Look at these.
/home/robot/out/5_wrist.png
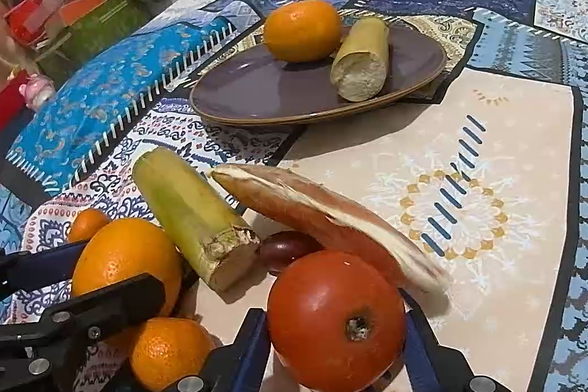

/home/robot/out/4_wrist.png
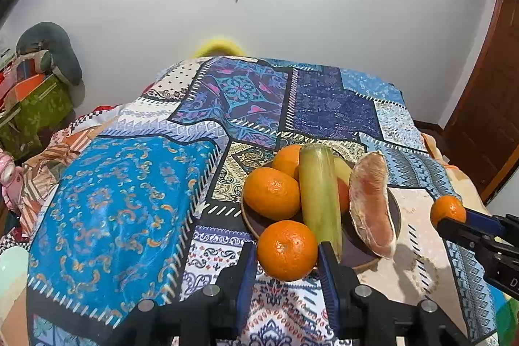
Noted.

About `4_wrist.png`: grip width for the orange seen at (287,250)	0.032 m
